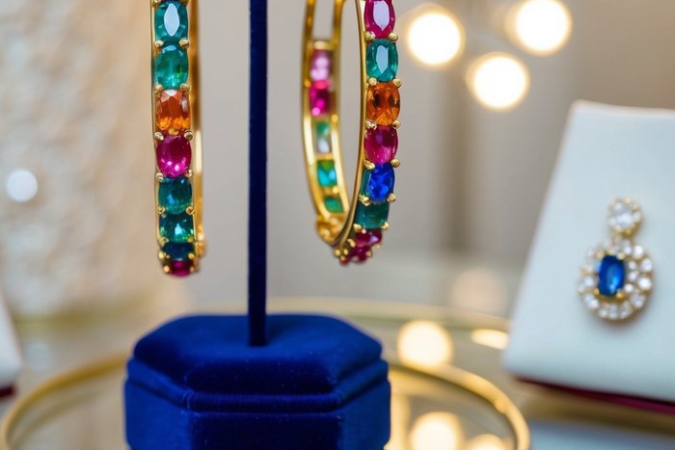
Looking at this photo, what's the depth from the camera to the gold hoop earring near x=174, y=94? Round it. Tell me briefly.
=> Maybe 32 cm.
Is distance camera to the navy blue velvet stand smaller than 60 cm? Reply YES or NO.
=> YES.
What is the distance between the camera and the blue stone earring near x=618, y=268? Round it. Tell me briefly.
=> 35 cm, roughly.
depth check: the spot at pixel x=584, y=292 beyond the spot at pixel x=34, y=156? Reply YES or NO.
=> NO.
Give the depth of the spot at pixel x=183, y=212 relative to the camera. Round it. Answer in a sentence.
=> I'd estimate 32 cm.
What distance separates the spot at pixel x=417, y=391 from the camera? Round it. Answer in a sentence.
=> I'd estimate 38 cm.
